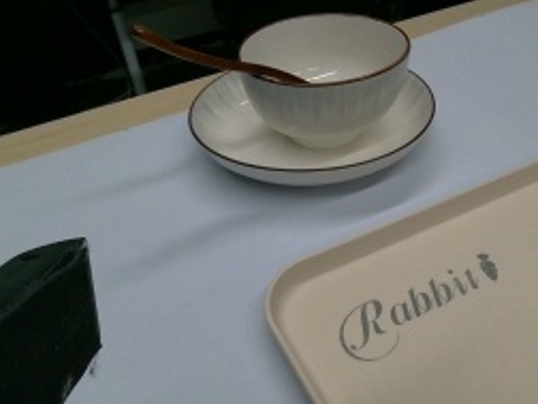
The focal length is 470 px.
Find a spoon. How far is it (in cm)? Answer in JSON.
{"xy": [144, 33], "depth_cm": 23.5}
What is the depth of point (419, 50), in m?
0.46
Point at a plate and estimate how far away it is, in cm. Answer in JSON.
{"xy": [255, 150], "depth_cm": 34.8}
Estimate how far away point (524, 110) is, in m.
0.37
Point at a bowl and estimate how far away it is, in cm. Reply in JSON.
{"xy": [342, 50], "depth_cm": 35.0}
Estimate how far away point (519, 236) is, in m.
0.27
